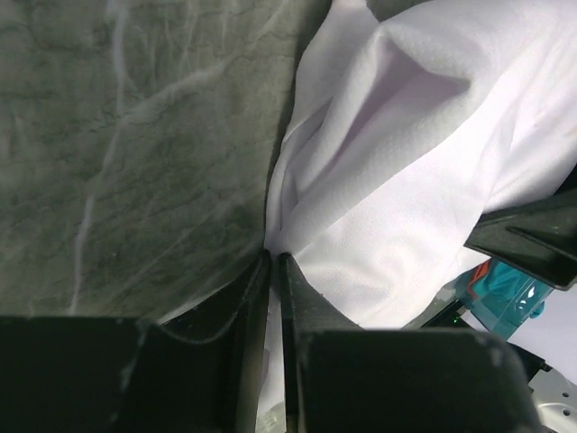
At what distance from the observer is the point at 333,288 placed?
157 mm

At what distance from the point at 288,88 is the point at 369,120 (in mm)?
28

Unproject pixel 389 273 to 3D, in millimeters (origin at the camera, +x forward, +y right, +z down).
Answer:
(169, 49, 26)

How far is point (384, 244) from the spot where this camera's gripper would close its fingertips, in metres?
0.051

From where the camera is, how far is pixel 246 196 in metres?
0.123

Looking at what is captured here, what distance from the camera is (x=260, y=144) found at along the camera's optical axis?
113 mm

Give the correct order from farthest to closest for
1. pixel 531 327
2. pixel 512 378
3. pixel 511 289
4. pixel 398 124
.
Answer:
pixel 531 327, pixel 511 289, pixel 398 124, pixel 512 378

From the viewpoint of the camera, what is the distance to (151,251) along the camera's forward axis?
110mm

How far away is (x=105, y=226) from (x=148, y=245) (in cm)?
1.6

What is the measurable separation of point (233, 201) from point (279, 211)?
0.86 inches

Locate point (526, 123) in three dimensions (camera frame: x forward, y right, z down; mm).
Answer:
(189, 130, -52)

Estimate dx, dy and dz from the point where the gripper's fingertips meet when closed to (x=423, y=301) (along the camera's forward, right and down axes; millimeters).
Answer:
(51, 83, 30)

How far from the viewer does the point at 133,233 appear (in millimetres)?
102

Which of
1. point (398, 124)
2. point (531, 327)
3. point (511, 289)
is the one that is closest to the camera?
point (398, 124)

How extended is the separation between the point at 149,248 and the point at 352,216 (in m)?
0.077

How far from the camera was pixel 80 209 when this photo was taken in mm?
88

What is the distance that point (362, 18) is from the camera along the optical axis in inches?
3.99

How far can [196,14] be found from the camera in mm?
78

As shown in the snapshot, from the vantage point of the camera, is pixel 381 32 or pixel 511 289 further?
pixel 511 289

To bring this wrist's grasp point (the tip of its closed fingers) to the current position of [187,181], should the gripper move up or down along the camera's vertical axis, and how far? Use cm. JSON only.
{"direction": "up", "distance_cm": 2.9}

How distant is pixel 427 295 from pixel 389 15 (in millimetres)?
146

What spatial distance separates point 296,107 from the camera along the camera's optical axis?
0.365 ft

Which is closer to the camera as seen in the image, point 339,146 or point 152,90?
point 152,90

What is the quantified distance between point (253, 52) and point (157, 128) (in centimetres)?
3.2

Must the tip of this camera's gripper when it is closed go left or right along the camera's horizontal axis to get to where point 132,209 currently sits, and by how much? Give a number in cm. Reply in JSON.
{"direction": "left", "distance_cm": 3.7}

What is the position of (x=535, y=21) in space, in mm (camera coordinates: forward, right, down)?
(131, 93, -74)
